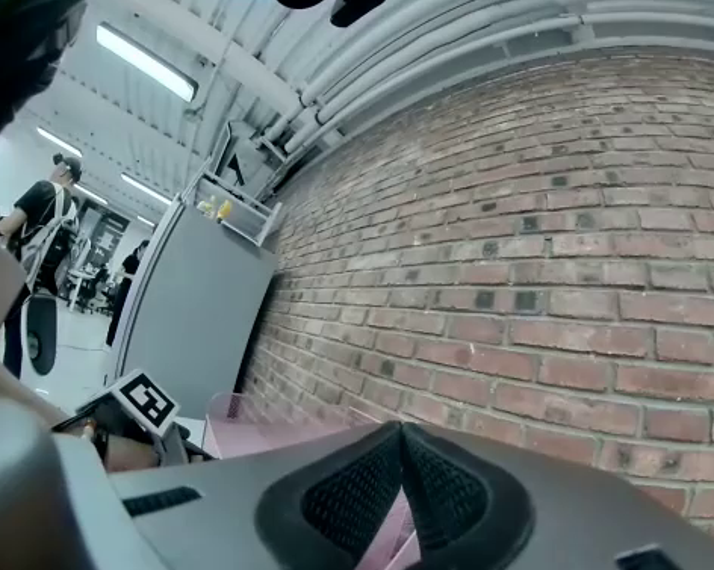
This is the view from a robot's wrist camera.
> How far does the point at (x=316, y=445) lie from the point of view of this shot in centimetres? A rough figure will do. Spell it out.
Eight centimetres
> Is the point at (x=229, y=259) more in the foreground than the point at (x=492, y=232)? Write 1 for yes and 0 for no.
0
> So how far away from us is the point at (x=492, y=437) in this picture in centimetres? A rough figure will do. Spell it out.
Twenty-eight centimetres
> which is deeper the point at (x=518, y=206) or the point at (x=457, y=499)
The point at (x=518, y=206)
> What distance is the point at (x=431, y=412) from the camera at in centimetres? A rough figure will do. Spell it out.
Thirty-eight centimetres
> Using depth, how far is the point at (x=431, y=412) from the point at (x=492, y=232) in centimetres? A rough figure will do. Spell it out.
Forty centimetres
